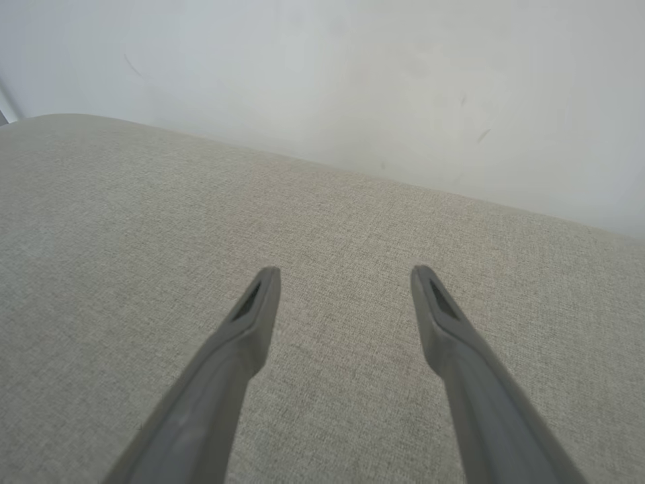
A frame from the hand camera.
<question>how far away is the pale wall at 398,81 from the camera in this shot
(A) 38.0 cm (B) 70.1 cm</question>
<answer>(A) 38.0 cm</answer>
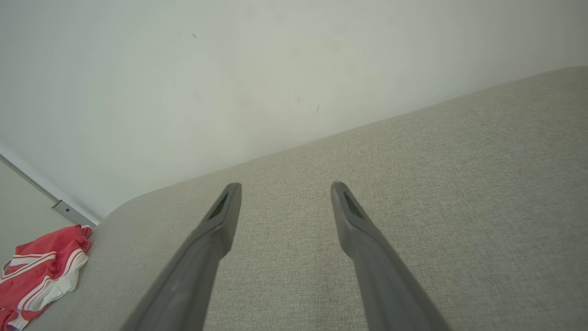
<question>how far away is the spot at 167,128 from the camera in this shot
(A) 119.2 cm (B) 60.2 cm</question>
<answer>(B) 60.2 cm</answer>
